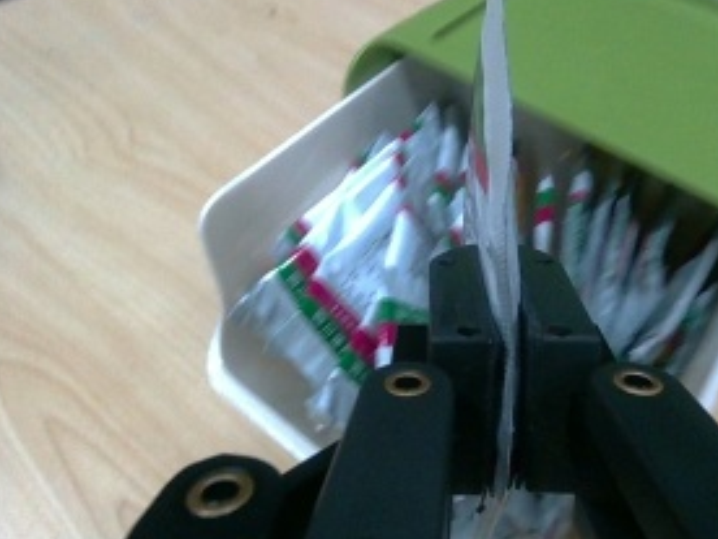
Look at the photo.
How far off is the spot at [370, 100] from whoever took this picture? 19.2 centimetres.
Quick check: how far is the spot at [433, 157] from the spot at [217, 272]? 8.2 centimetres.
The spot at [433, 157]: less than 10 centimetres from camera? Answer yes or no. No.
